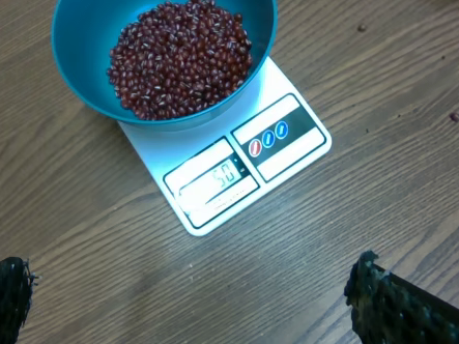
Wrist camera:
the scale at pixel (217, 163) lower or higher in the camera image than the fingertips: higher
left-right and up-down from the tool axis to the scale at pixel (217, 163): right by 2.1 centimeters / down by 6.3 centimeters
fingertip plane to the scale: 19.6 centimeters
